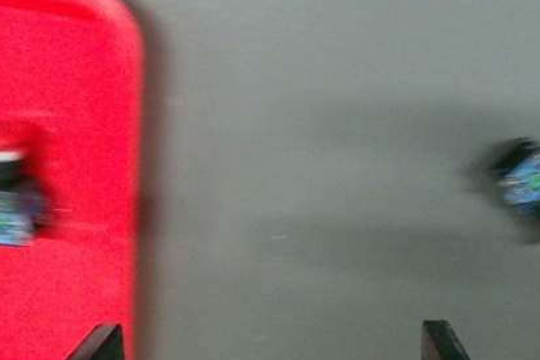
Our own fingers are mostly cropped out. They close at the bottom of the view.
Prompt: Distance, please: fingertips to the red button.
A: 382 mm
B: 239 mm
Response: B

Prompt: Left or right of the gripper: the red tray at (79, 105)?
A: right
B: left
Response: B

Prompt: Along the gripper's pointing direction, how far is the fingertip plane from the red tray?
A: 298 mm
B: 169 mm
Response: B

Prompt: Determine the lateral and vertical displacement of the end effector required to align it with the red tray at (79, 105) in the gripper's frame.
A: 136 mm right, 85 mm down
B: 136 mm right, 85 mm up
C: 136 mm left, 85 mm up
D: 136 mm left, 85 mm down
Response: C

